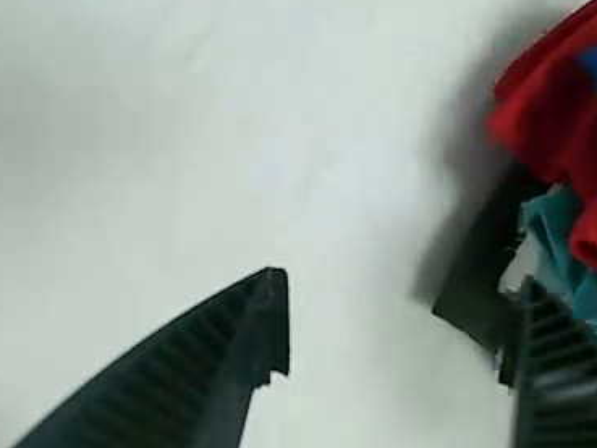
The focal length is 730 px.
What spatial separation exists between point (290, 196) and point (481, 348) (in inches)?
3.47

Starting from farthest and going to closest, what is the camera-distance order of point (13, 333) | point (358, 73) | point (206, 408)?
point (358, 73) → point (13, 333) → point (206, 408)

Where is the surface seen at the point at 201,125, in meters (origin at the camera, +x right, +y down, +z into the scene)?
(-0.033, -0.034, 0.249)

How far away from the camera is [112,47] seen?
0.25 metres

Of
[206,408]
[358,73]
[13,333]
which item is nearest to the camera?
[206,408]

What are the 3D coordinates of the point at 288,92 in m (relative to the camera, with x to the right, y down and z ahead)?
(-0.004, -0.047, 0.260)

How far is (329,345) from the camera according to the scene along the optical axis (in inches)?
9.75

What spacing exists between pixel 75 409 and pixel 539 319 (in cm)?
6.9

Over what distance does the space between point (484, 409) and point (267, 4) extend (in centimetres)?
16.5

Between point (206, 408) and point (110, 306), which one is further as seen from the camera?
point (110, 306)

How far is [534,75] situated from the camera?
248 millimetres

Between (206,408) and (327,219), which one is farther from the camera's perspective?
(327,219)

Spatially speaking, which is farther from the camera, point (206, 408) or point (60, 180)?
point (60, 180)

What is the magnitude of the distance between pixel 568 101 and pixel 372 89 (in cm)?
7.0

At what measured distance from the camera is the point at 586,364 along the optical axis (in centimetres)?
10.2

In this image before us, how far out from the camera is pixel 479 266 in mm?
252

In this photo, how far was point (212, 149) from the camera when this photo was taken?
249 mm

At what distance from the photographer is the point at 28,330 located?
22.3 centimetres

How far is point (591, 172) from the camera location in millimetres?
239

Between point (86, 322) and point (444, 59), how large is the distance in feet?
0.53

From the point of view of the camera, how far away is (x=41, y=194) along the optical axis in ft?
0.76

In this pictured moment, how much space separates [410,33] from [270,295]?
0.604 feet

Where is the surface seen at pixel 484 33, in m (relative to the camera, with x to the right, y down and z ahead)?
(0.075, -0.077, 0.287)
